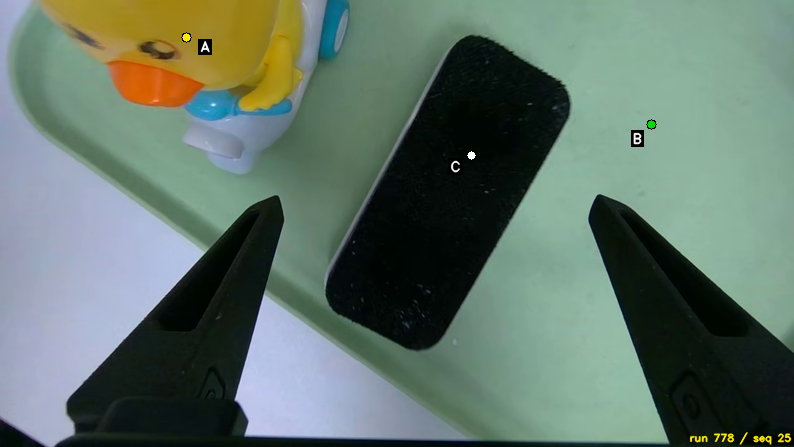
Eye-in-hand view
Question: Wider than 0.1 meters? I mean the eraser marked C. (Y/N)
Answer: N.

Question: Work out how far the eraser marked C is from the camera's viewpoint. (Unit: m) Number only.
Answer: 0.157

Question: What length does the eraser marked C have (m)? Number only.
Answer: 0.121

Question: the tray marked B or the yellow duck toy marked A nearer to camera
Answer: yellow duck toy

